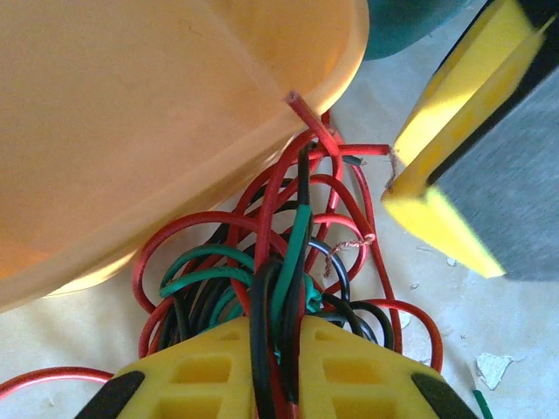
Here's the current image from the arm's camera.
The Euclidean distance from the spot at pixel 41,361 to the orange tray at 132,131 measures 9.1cm.
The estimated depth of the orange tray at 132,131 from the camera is 14.3cm.
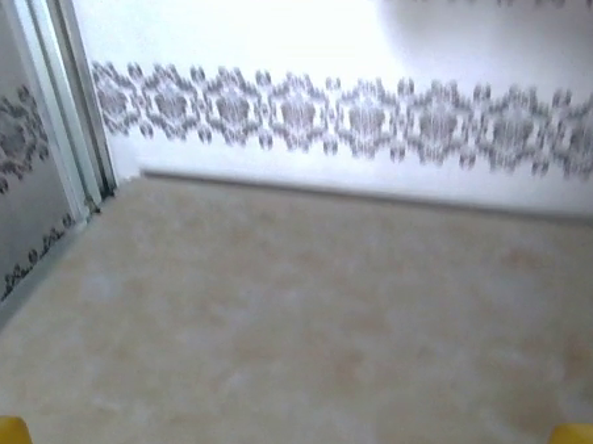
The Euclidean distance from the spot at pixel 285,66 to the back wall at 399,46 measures 9.3cm.
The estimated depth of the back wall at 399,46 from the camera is 41.5cm.
